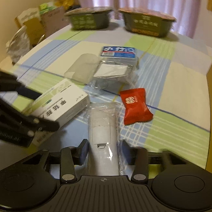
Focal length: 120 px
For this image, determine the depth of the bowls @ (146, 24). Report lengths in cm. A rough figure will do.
33 cm
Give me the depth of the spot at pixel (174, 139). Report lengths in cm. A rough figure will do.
16 cm
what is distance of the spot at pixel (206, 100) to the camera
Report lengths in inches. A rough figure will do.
8 in
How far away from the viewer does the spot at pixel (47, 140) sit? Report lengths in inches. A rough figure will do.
7 in
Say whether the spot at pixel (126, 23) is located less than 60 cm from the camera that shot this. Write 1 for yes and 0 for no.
1
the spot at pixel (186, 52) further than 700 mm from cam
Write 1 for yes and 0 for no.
0
